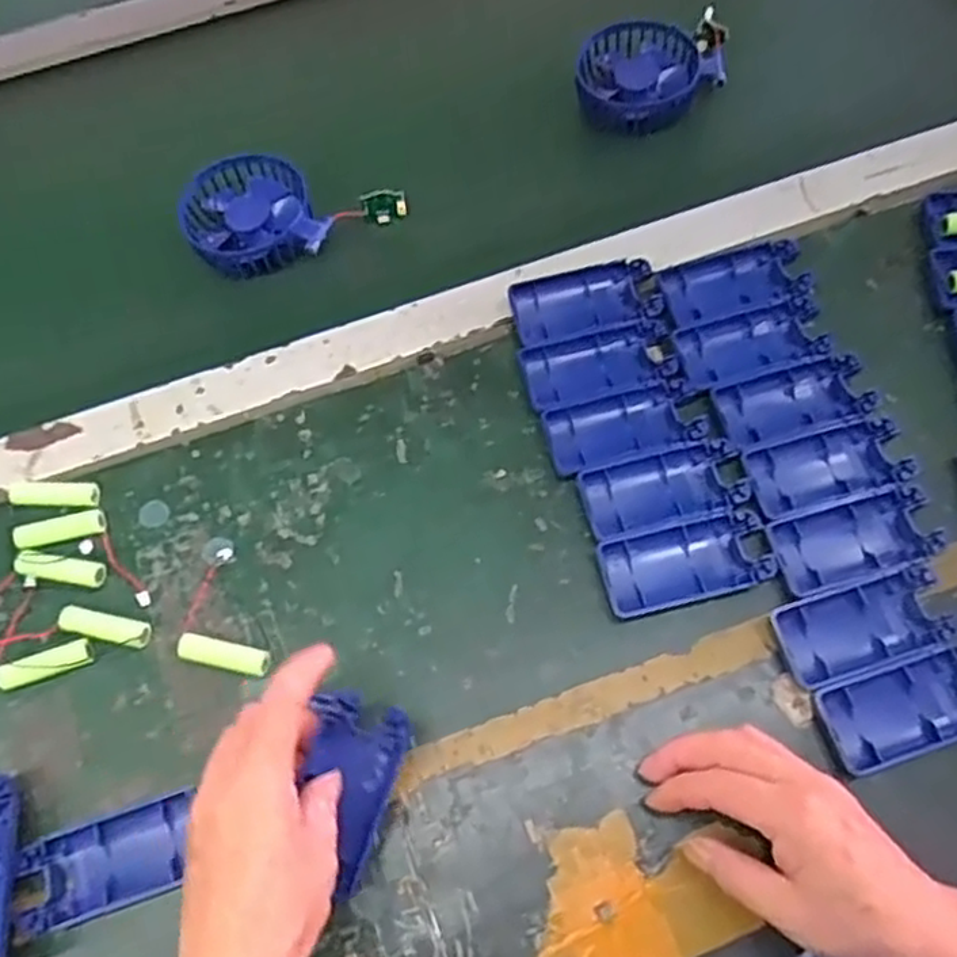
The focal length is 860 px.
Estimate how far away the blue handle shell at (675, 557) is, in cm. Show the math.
Edges: (604, 585), (763, 543)
Real span ≈ 9.4 cm
Span in the image = sqrt((763 - 604)^2 + (585 - 543)^2) = 164 px
Distance from the camera = focal length * real span / span in the image = 860 * 9.4 / 164 = 49.3 cm
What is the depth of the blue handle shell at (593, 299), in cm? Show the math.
Edges: (512, 319), (652, 288)
Real span ≈ 9.3 cm
Span in the image = sqrt((652 - 512)^2 + (319 - 288)^2) = 143 px
Distance from the camera = focal length * real span / span in the image = 860 * 9.3 / 143 = 55.9 cm
